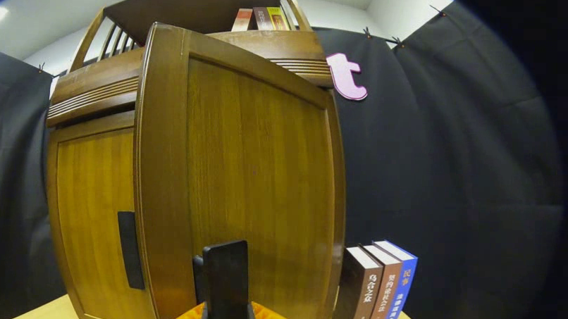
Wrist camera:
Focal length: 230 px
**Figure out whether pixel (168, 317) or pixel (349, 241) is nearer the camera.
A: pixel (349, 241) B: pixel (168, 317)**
B: pixel (168, 317)

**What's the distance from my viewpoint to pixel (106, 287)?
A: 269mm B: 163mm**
A: 269mm

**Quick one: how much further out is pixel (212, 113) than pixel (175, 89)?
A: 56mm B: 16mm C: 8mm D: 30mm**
D: 30mm

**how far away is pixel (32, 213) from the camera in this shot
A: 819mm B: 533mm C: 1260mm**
B: 533mm

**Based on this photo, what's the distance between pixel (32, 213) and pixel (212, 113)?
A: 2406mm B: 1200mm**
B: 1200mm

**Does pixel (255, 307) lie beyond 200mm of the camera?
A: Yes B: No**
B: No

